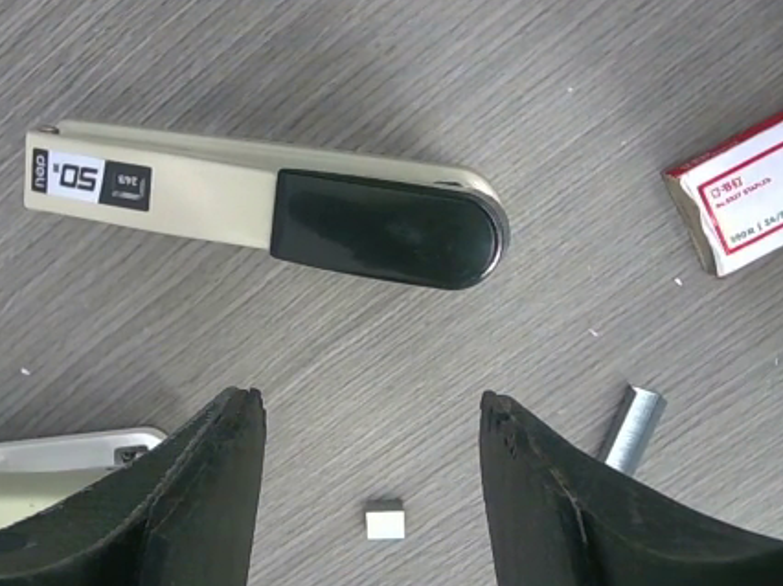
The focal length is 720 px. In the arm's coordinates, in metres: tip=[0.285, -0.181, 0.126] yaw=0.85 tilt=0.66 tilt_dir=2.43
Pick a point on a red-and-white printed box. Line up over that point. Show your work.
Red-and-white printed box: at (756, 193)
Where the gripper would land: (374, 301)
Error right in the image ~ 0.127 m
Error up in the image ~ 0.039 m
Image right, in the arm's axes = (cos(yaw), sin(yaw)) = (cos(0.85), sin(0.85)) = (0.660, 0.751)
Image up, in the arm's axes = (-sin(yaw), cos(yaw)) = (-0.751, 0.660)
Move = error right * image right + error up * image up = 0.127 * (0.660, 0.751) + 0.039 * (-0.751, 0.660) = (0.055, 0.121) m
New position = tip + move = (0.285, -0.181) + (0.055, 0.121) = (0.340, -0.060) m
Length of the move = sqrt(0.055**2 + 0.121**2) = 0.133 m
Lined up to begin with (within 0.02 m)? 0.133 >= 0.02, so no
